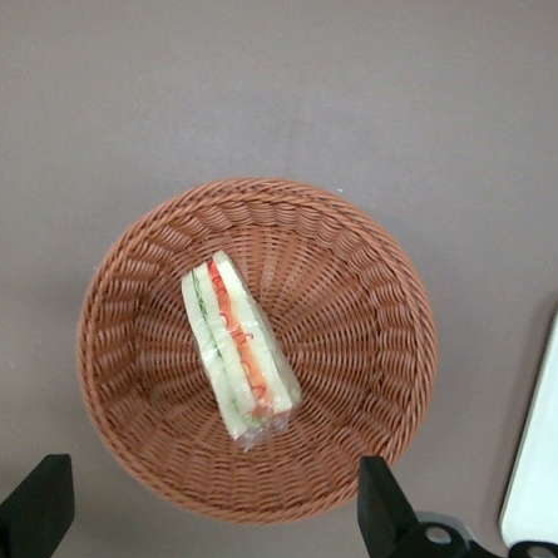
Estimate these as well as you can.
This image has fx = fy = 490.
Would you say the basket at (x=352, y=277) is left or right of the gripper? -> right
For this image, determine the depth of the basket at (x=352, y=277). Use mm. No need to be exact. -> 426 millimeters
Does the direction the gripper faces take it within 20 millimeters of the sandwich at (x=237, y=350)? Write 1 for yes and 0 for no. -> 1
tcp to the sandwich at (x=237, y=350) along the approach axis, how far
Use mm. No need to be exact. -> 188 millimeters
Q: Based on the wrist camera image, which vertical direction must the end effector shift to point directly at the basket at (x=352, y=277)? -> up
